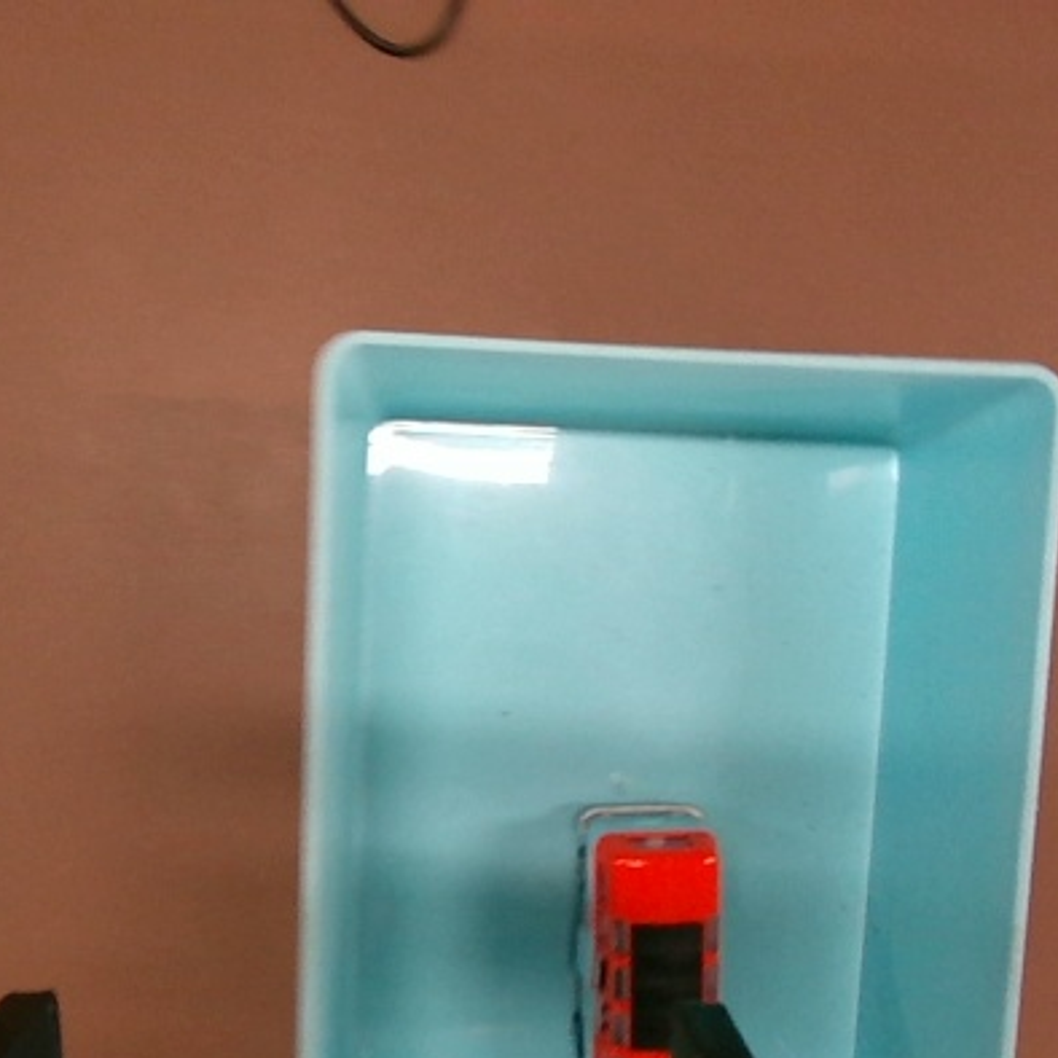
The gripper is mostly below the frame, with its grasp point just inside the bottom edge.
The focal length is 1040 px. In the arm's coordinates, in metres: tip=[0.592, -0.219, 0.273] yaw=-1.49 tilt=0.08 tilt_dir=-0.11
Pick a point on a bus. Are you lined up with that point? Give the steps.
Bus: at (653, 968)
Going straight down, the gripper lands at: (403, 766)
Gap right in the image ≈ 0.089 m
Gap up in the image ≈ -0.064 m
Image right, in the arm's axes = (cos(yaw), sin(yaw)) = (cos(-1.49), sin(-1.49)) = (0.081, -0.997)
Image up, in the arm's axes = (-sin(yaw), cos(yaw)) = (0.997, 0.081)
Move = gap right * image right + gap up * image up = 0.089 * (0.081, -0.997) + (-0.064) * (0.997, 0.081) = (-0.057, -0.094) m
Goal = tip + move = (0.592, -0.219) + (-0.057, -0.094) = (0.535, -0.313) m
Length of the move = sqrt((-0.057)^2 + (-0.094)^2) = 0.110 m
Lined up (within 0.02 m)? 0.110 >= 0.02, so no
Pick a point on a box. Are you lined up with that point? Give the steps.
Box: at (976, 804)
Going straight down, the gripper lands at: (403, 766)
Gap right in the image ≈ 0.202 m
Gap up in the image ≈ -0.006 m
Image right, in the arm's axes = (cos(yaw), sin(yaw)) = (cos(-1.49), sin(-1.49)) = (0.081, -0.997)
Image up, in the arm's axes = (-sin(yaw), cos(yaw)) = (0.997, 0.081)
Move = gap right * image right + gap up * image up = 0.202 * (0.081, -0.997) + (-0.006) * (0.997, 0.081) = (0.010, -0.202) m
Goal = tip + move = (0.592, -0.219) + (0.010, -0.202) = (0.602, -0.421) m
Length of the move = sqrt(0.010^2 + (-0.202)^2) = 0.202 m
Lined up (within 0.02 m)? 0.202 >= 0.02, so no
